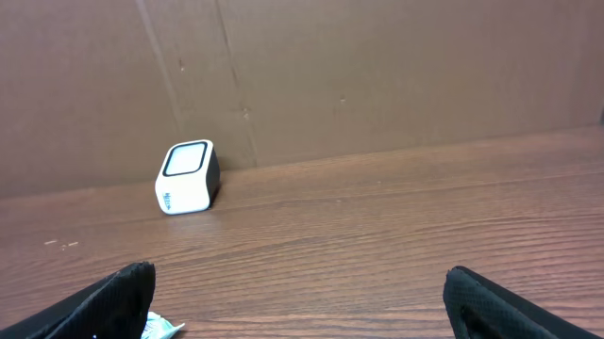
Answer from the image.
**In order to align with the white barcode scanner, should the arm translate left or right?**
left

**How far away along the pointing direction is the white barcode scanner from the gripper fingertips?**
approx. 37.6 centimetres

